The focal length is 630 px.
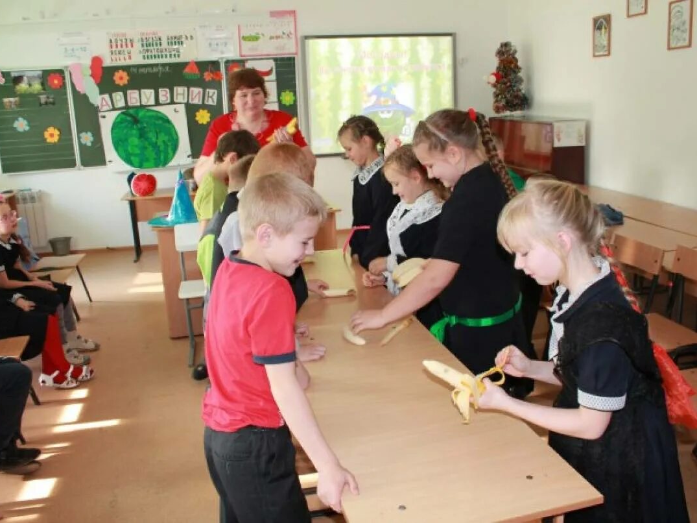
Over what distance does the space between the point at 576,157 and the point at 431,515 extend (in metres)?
4.93

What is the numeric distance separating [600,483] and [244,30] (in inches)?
241

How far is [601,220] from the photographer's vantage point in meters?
1.35

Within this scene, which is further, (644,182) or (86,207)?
(86,207)

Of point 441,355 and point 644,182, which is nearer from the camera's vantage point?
point 441,355

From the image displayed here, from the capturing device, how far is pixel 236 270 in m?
1.30

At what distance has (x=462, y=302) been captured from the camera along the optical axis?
6.70 ft

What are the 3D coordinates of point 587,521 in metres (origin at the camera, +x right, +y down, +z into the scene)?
(0.53, 0.58, 1.41)

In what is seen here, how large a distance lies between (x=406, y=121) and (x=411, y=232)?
485 centimetres

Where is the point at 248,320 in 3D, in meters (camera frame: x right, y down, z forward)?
(-0.20, 0.11, 1.24)

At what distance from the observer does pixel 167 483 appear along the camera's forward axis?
271 cm

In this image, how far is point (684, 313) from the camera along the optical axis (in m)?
4.54

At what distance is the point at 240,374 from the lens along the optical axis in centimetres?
130

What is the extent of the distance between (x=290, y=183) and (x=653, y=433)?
0.95 meters

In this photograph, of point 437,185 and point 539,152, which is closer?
point 437,185

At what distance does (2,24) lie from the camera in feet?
20.5

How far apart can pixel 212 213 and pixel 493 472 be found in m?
2.37

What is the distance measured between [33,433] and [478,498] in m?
2.77

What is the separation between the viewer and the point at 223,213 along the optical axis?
7.31 ft

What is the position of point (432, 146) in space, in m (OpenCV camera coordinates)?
(0.26, -0.35, 1.94)

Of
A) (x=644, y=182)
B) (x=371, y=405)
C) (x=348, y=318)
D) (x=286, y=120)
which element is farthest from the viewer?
(x=644, y=182)

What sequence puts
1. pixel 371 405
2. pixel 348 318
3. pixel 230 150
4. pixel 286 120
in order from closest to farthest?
pixel 371 405 → pixel 348 318 → pixel 230 150 → pixel 286 120

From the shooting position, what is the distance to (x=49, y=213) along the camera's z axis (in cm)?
678
